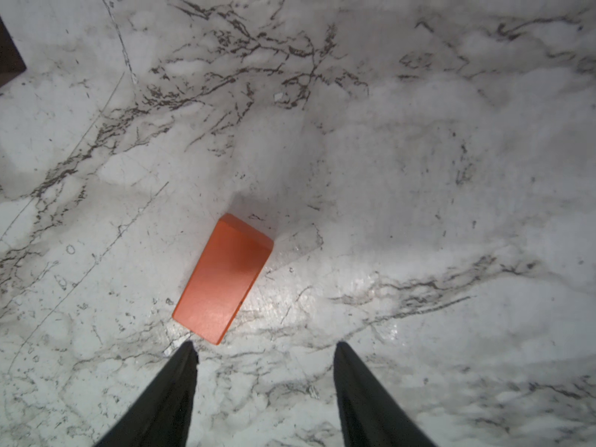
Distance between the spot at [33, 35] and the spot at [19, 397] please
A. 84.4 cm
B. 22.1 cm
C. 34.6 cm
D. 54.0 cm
B.
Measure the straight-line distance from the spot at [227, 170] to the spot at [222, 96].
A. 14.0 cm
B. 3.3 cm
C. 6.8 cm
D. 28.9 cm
B.
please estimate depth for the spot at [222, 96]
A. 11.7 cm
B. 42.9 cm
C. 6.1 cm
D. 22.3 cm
A.
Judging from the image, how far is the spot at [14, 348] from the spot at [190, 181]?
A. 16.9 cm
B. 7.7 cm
A.
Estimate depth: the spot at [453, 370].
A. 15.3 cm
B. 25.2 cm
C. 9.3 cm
A.
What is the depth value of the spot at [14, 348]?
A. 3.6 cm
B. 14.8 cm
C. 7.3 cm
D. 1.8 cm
B.
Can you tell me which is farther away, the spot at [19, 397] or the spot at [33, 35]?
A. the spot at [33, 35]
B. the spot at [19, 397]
B.
